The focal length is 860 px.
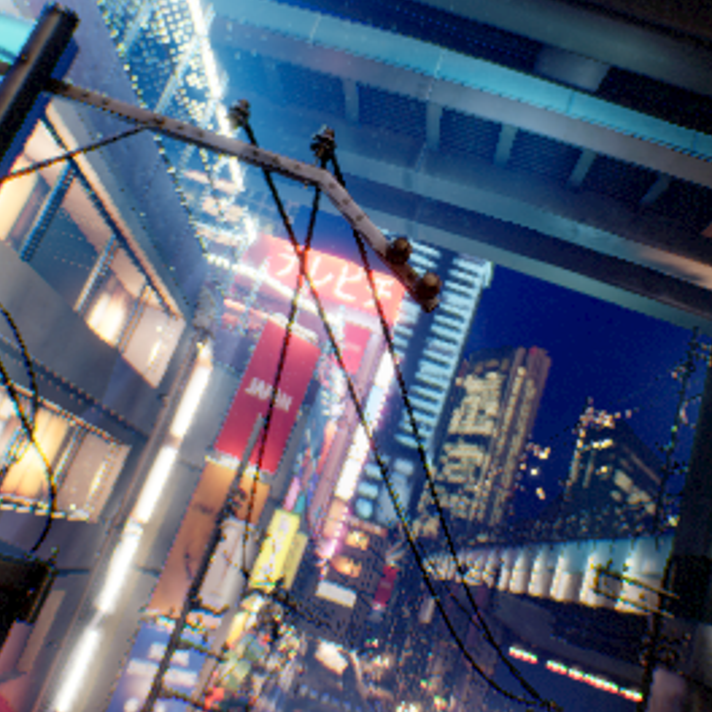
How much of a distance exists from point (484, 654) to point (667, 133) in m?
33.9

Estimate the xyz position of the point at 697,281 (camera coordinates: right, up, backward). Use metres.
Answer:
(14.75, 3.35, -36.33)

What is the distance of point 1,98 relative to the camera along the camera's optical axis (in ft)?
15.8

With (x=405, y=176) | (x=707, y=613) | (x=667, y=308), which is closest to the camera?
(x=707, y=613)

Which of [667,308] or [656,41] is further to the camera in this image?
[667,308]

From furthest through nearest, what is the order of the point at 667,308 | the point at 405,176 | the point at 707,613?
the point at 667,308 > the point at 405,176 > the point at 707,613

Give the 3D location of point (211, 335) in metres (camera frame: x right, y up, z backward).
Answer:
(-3.44, 0.65, -21.31)

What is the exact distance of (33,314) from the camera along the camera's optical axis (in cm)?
1217

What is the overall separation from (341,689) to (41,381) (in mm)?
56353

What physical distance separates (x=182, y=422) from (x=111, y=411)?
18.2 ft

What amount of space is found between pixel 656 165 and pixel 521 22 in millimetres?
9373

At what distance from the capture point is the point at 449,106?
32452 mm

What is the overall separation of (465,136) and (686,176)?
892 cm

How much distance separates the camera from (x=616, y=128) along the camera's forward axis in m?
32.0

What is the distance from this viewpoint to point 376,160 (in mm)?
35892

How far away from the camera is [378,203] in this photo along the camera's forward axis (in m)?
41.2

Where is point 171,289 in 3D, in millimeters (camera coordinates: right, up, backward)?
(-3786, 1498, -18136)

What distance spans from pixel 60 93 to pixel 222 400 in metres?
22.3

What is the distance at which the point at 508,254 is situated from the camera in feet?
134

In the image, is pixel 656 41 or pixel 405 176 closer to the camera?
pixel 656 41

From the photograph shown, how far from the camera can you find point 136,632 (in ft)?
84.3

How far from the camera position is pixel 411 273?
486 centimetres
